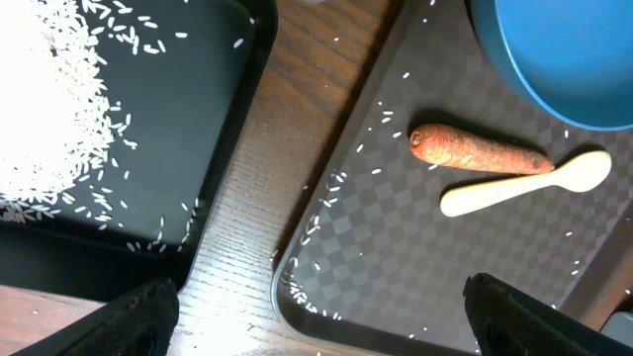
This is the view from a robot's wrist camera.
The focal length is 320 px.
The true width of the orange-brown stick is 2 centimeters.
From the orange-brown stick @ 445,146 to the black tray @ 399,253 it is 9 centimeters.
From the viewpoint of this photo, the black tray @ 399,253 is 25 centimeters away.
